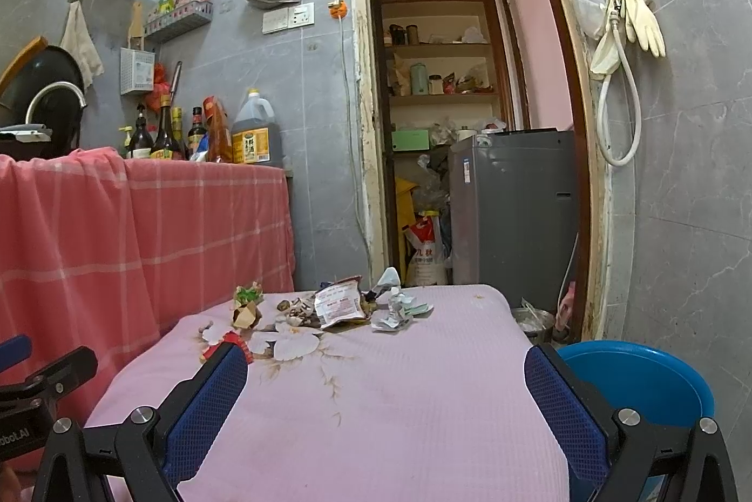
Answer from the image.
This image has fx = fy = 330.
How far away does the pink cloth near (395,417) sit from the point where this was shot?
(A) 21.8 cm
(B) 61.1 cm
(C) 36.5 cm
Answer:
A
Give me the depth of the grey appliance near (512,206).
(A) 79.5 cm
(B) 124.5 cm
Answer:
B
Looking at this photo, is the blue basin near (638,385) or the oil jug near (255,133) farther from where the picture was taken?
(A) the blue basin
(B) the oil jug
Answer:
B
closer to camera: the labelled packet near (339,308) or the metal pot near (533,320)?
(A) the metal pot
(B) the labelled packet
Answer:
B
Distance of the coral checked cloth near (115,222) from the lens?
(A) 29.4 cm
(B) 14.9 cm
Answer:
A
